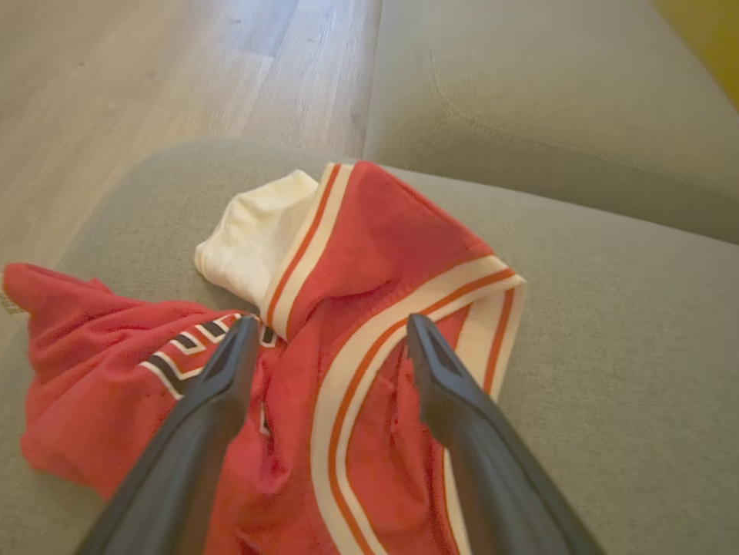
<question>How much farther from the camera is the garment near (362, 323) than the spot at pixel (446, 432)? Measure in mm. Number only.</question>
<answer>70</answer>
<question>How much farther from the camera is the spot at pixel (238, 75) than the wooden floor near (68, 92)? Measure in mm. Number only.</question>
<answer>156</answer>
<question>How much farther from the camera is the spot at pixel (525, 422) than the spot at pixel (319, 253)? Measure in mm. Number only.</question>
<answer>54</answer>
<question>Tell which is farther away: the spot at pixel (122, 207) or the spot at pixel (295, 460).</question>
<answer>spot at pixel (122, 207)</answer>
<question>How much is the distance from the garment near (362, 323) to the wooden floor near (68, 92)? Measure in mm. Number only.</question>
<answer>1010</answer>
<question>depth from camera for the spot at pixel (281, 345)
Measure in mm. Number only.</question>
<answer>138</answer>
<question>How far are the spot at pixel (238, 75) and the spot at pixel (319, 253) from each other? Measure in mm. Number only.</question>
<answer>982</answer>
<question>Tell me the distance between the spot at pixel (525, 422) and the spot at pixel (295, 460). Measure in mm. Number only.</question>
<answer>127</answer>
